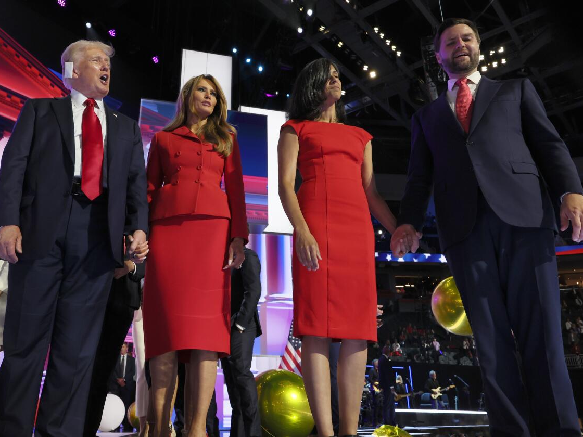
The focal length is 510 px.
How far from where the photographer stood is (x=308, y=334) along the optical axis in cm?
226

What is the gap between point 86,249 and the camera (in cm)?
220

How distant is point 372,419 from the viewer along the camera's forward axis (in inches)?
435

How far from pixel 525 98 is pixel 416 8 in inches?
423

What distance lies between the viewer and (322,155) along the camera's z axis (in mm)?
2556

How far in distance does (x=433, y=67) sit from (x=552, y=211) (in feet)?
26.0

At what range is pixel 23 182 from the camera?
222cm

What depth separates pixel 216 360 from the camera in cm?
244

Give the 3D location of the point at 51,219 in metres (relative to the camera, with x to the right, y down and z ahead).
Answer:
(-1.01, 0.01, 2.15)

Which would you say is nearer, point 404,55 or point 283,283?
point 283,283

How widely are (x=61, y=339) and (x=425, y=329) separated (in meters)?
22.0

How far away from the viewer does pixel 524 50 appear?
12.2 metres

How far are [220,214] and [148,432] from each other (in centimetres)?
114

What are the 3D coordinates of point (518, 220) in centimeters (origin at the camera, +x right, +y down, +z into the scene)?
(89, 1, 199)

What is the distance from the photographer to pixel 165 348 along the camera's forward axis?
91.6 inches

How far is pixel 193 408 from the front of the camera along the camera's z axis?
229 centimetres

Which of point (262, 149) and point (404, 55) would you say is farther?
point (404, 55)

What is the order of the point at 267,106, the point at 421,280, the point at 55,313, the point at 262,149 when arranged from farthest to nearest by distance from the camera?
the point at 421,280
the point at 267,106
the point at 262,149
the point at 55,313

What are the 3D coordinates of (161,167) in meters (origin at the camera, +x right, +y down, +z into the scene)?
(-0.71, -0.28, 2.75)

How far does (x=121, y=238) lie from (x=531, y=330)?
1.75 m

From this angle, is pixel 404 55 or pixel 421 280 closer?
pixel 404 55

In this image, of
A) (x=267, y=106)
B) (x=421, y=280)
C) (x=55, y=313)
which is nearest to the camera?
(x=55, y=313)

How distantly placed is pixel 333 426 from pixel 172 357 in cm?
174
